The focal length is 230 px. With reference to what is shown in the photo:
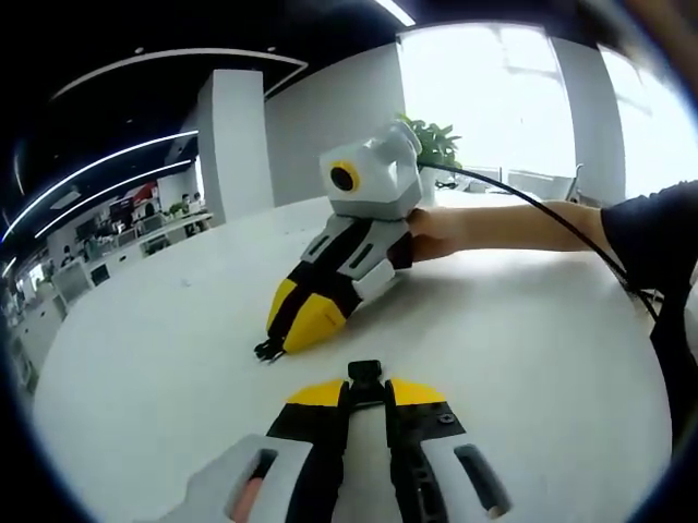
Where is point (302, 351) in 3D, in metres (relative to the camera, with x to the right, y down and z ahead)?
(-0.040, 0.055, 0.155)

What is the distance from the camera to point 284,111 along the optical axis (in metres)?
2.530

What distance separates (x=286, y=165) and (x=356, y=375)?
3.333 m

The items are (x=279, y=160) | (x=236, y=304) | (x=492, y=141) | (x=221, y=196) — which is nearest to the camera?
(x=236, y=304)

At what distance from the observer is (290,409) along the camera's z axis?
7.5cm

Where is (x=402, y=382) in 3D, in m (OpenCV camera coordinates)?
(0.021, 0.053, 0.102)

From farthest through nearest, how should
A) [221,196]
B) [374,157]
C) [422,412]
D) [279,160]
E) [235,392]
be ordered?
[279,160]
[221,196]
[374,157]
[235,392]
[422,412]

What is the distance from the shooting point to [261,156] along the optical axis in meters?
2.547

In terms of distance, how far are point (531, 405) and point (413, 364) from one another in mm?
81

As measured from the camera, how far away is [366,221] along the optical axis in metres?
0.213

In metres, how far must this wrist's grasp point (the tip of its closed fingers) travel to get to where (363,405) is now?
0.025

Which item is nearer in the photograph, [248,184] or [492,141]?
[492,141]

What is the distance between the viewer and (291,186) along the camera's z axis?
9.801 ft

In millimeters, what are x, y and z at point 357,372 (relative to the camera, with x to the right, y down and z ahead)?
(-1, 56, 124)

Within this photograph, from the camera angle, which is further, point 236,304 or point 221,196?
point 221,196

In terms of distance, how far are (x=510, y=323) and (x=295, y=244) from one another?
347mm

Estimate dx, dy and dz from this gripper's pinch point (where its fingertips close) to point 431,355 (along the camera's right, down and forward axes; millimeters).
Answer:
(50, 3, 16)

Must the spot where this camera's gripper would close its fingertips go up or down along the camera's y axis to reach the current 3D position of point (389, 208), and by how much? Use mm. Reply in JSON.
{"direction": "up", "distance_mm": 104}

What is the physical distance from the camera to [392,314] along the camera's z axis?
187mm

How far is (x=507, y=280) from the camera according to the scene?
0.213 meters

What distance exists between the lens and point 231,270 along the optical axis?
0.312 metres

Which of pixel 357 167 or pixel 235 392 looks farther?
pixel 357 167

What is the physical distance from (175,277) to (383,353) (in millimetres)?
391

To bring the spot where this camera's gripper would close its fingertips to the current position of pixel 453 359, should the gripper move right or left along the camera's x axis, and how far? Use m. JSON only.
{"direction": "right", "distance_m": 0.063}

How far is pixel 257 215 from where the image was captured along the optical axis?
0.822 metres

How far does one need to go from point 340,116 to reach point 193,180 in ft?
12.494

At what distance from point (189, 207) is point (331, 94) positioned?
9.553 feet
